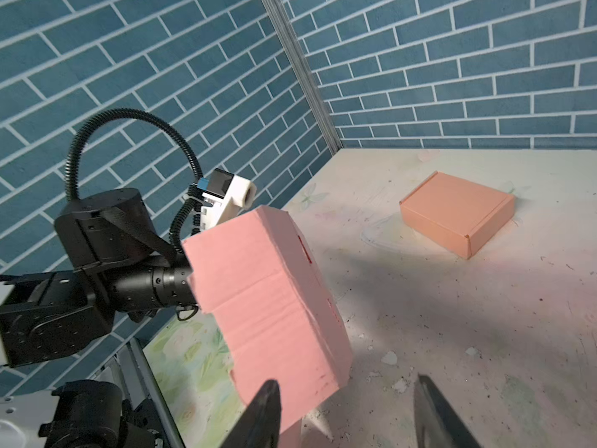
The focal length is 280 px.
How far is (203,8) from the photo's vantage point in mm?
685

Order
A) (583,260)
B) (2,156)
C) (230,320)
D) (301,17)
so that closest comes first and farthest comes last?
1. (230,320)
2. (583,260)
3. (2,156)
4. (301,17)

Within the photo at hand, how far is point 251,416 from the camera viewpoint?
7.8cm

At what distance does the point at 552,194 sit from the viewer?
1.313 ft

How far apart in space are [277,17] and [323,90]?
8.02 inches

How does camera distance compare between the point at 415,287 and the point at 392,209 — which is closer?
the point at 415,287

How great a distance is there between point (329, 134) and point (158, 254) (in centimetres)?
71.4

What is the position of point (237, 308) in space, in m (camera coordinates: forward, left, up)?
(0.145, 0.028, -0.039)

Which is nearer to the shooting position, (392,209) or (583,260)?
(583,260)

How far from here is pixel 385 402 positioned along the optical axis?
0.33 m

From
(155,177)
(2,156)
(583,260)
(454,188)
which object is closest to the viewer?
(583,260)

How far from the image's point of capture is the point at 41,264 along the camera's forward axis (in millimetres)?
603

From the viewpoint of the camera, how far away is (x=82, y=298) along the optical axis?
321mm

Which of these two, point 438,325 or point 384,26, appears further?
point 384,26

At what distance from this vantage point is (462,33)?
489 mm

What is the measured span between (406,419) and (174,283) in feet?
0.96

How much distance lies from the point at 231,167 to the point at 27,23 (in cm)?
39.2

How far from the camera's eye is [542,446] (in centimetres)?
22.8

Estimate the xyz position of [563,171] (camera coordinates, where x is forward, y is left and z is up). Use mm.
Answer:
(419, -445, 84)

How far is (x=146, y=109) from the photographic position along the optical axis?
65.6cm

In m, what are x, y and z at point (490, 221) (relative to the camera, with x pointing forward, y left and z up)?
(0.386, -0.285, 0.004)

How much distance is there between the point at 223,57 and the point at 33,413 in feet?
2.24

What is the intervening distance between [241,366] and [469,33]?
0.62 m
